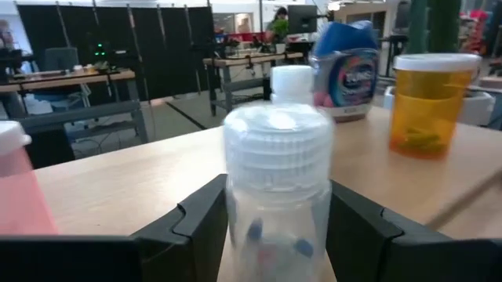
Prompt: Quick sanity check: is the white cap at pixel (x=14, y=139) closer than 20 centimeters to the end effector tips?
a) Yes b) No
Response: a) Yes

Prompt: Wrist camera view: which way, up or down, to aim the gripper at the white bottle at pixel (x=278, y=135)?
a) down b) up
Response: b) up

